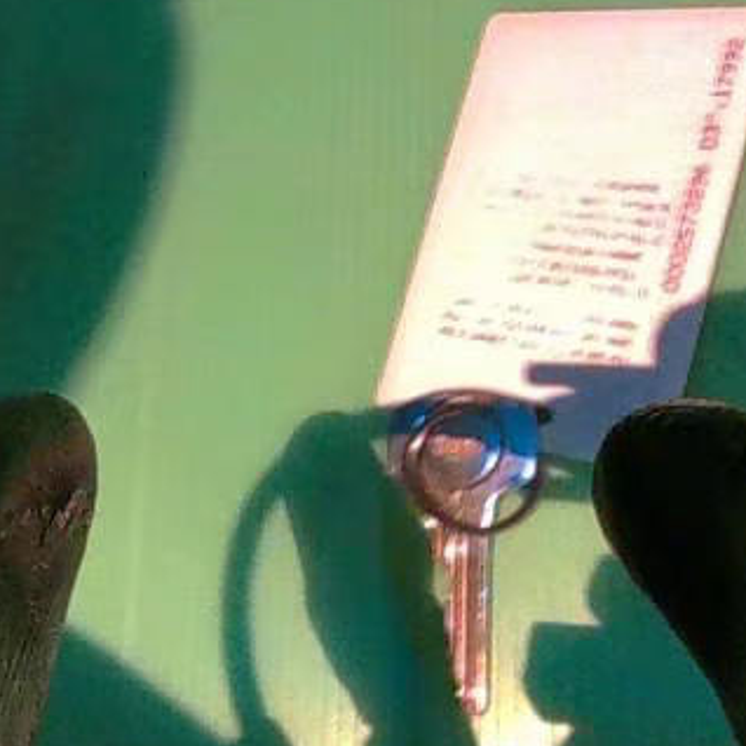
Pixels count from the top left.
Do you know how wide the white tag is in millimetres? Answer: 51 mm
Can you estimate how long the white tag is in millimetres? Answer: 74 mm
